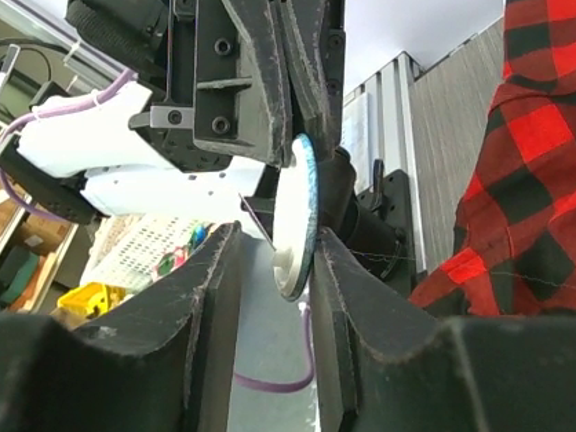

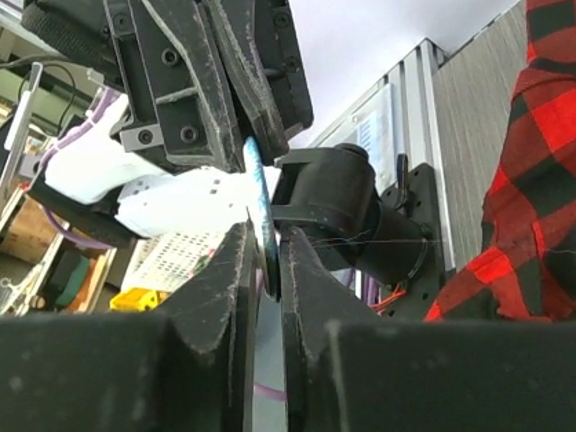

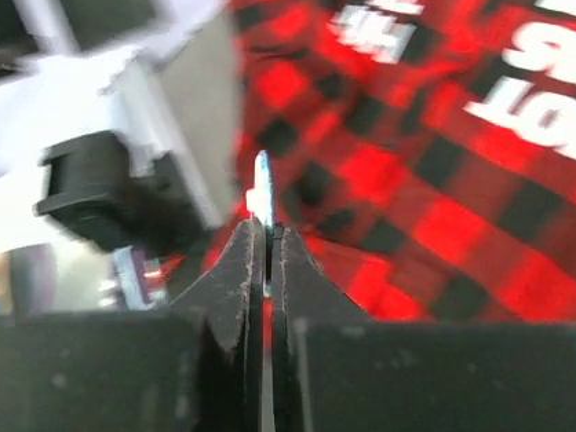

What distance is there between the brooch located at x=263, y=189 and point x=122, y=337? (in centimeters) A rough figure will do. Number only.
12
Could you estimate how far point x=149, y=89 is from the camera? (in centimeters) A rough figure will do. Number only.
67
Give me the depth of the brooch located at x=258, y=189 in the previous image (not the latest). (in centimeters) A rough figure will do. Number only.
14
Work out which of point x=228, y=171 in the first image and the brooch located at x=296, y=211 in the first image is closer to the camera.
brooch located at x=296, y=211 in the first image
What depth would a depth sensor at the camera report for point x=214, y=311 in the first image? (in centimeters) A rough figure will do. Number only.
9
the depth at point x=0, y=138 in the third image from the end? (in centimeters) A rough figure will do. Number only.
50
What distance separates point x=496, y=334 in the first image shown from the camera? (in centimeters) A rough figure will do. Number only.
3
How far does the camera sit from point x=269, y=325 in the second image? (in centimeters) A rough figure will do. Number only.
67
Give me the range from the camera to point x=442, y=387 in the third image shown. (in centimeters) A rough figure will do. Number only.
3
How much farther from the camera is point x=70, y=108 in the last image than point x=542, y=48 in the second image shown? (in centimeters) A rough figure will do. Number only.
31
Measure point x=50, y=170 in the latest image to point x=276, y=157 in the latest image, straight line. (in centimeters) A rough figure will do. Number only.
19
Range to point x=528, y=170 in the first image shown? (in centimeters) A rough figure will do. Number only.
40
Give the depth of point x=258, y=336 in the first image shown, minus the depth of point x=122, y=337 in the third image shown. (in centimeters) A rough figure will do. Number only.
59
